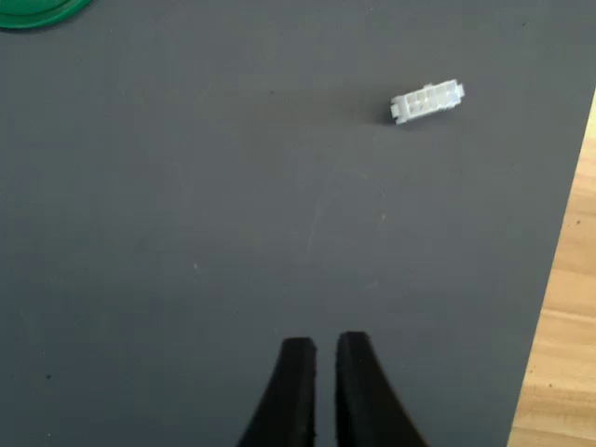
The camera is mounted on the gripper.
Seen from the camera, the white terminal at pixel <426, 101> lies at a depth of 23.9 cm.
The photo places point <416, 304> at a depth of 27.2 cm.
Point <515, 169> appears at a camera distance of 26.4 cm.
